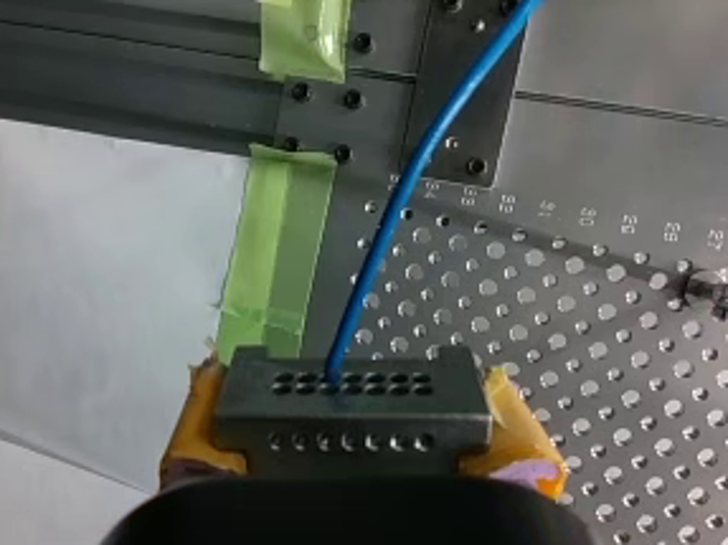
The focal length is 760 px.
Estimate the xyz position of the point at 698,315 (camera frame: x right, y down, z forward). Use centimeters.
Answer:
(16.3, 2.1, 37.9)

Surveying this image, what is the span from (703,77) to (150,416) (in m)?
0.349

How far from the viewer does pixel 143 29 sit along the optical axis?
1.475ft

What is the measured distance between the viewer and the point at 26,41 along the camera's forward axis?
0.468 m

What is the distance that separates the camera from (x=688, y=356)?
381mm

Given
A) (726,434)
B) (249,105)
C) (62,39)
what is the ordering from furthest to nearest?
1. (62,39)
2. (249,105)
3. (726,434)

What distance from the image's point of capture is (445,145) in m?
0.400

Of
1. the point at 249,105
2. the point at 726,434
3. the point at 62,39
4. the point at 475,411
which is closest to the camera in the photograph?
the point at 475,411

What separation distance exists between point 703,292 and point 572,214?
0.236ft

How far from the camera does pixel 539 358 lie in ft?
1.310

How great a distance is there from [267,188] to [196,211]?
0.149 feet

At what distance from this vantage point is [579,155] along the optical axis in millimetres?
390

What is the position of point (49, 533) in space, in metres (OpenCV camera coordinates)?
(-0.197, 0.163, 0.471)

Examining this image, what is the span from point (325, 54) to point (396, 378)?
0.324 metres

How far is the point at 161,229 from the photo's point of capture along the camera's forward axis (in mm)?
444

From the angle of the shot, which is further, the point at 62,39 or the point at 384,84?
the point at 62,39

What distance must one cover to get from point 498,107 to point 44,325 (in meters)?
0.299

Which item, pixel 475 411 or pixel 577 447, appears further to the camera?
pixel 577 447

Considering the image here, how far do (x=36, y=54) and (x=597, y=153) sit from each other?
1.100 ft

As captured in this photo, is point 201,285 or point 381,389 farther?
point 201,285

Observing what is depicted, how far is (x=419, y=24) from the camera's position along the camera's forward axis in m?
0.405

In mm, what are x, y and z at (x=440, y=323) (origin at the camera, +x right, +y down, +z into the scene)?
(41, 27, 409)

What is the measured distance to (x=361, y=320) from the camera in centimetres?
41.7
